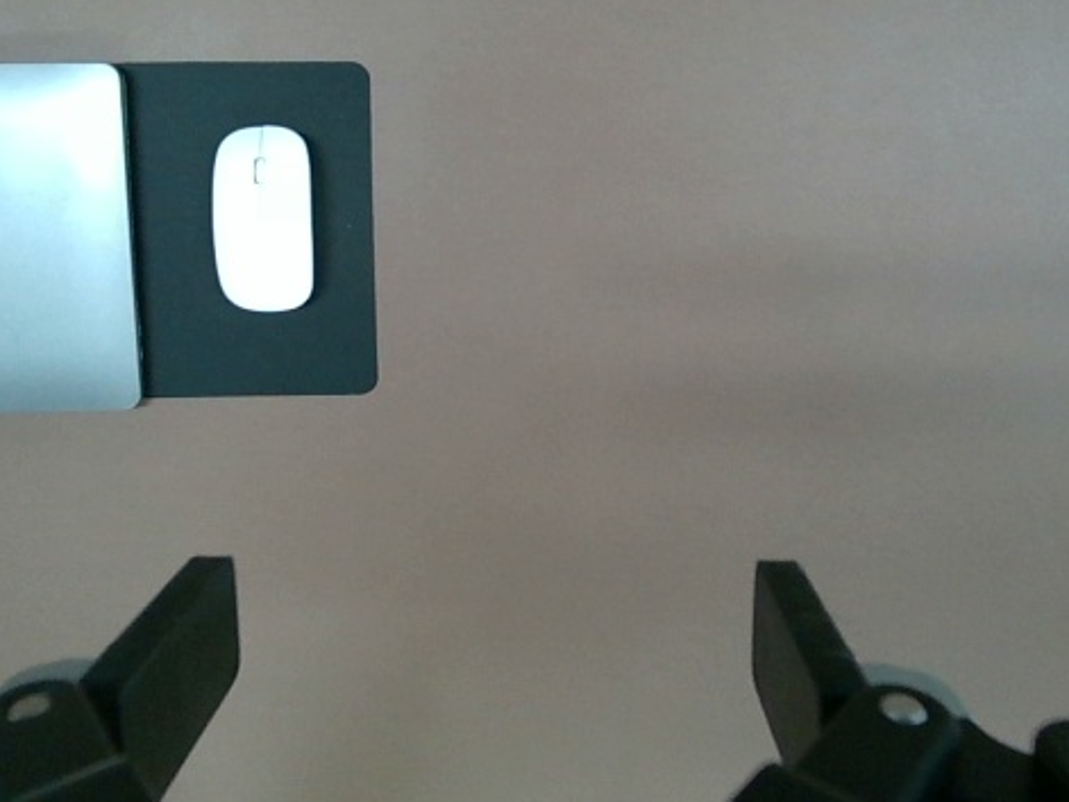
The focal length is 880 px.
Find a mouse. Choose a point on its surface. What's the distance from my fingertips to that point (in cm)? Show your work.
Where the fingertips would meet: at (494, 606), depth ≈ 16.4 cm
Mouse: at (262, 162), depth ≈ 53.0 cm
Ahead = object depth − fingertip depth = 53.0 − 16.4 = 36.6 cm
Right of the fingertips ≈ -16.3 cm
Down from the fingertips ≈ -12.9 cm
Total distance = √(ahead² + right² + down²) = √(36.6² + (-16.3)² + (-12.9)²) = 42.1 cm
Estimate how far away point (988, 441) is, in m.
0.598
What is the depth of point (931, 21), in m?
0.561
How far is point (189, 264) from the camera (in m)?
0.546
